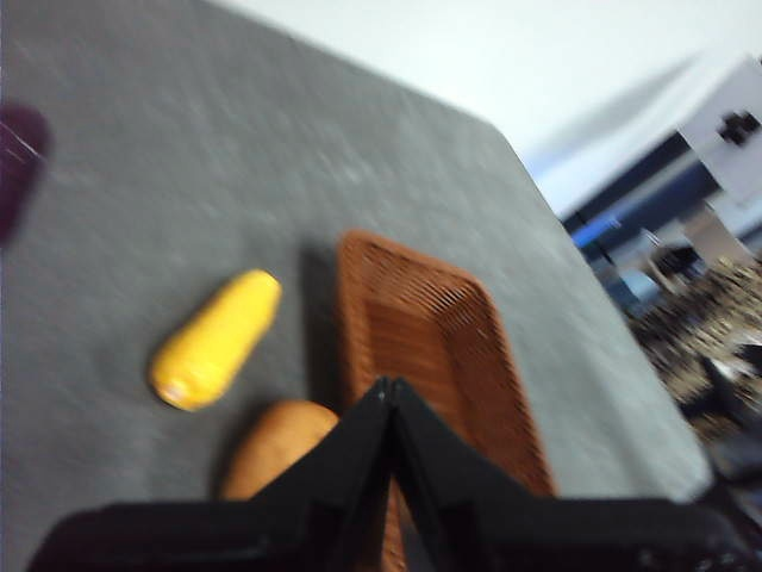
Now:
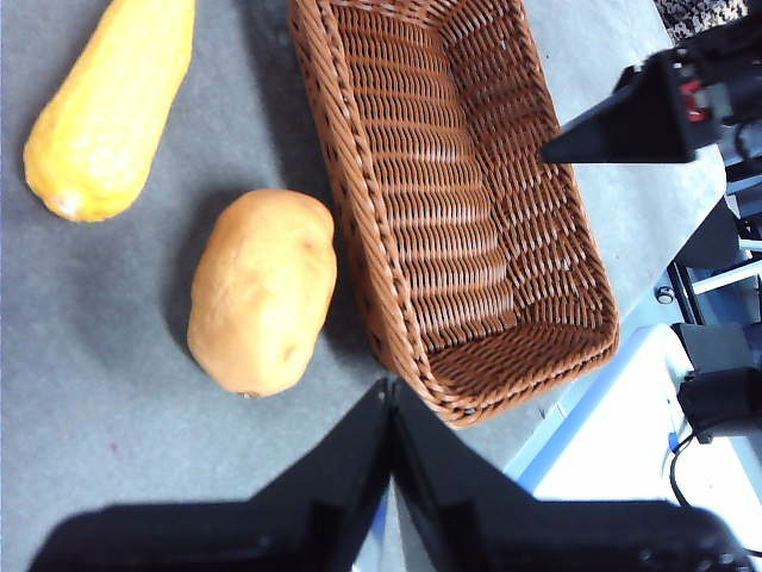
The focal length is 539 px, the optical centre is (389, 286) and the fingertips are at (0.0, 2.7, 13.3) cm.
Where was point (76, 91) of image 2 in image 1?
[194, 326]
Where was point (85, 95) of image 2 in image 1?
[199, 329]
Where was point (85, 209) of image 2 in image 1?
[182, 395]
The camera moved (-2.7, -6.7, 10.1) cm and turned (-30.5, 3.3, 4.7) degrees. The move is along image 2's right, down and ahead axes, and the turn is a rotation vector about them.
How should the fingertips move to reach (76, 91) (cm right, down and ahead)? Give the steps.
Match in image 1: (194, 326)
Lens distortion: small
With the camera's turn undone = (194, 326) rotated by (30.5, -3.3, -4.7) degrees = (126, 38)
Disparity in y = 38 - 91 = -53 px
Pixels from centre = 38 - 286 = -248 px
Depth = (focal length * move down - pixels from centre * move ahead) / disparity = (539 * (-6.7) - (-248) * 10.1) / (-53) = (-3611.3 - (-2504.8)) / (-53) = -1106.5 / (-53) = 20.9 cm
Right of the camera = (x - centre x) * depth / focal length = (76 - 389) * 20.9 / 539 = -12.1 cm
Down from the camera = (y - centre y) * depth / focal length = (91 - 286) * 20.9 / 539 = -7.6 cm
From the fingertips = (right, down, depth) - fingertips = (-12.1, -7.6, 20.9) - (0.0, 2.7, 13.3) = (-12.1, -10.3, 7.6) cm
Would closing now pinch that exact spot? no
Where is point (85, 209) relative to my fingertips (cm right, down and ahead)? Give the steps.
Match in image 1: (182, 395)
Lens distortion: small
With the camera's turn undone = (182, 395) rotated by (30.5, -3.3, -4.7) degrees = (136, 119)
Disparity in y = 119 - 209 = -90 px
Pixels from centre = 119 - 286 = -167 px
Depth = (focal length * move down - pixels from centre * move ahead) / disparity = (539 * (-6.7) - (-167) * 10.1) / (-90) = (-3611.3 - (-1686.7)) / (-90) = -1924.6 / (-90) = 21.4 cm
Right of the camera = (x - centre x) * depth / focal length = (85 - 389) * 21.4 / 539 = -12.1 cm
Down from the camera = (y - centre y) * depth / focal length = (209 - 286) * 21.4 / 539 = -3.1 cm
From the fingertips = (right, down, depth) - fingertips = (-12.1, -3.1, 21.4) - (0.0, 2.7, 13.3) = (-12.1, -5.8, 8.1) cm
Would closing now pinch that exact spot? no
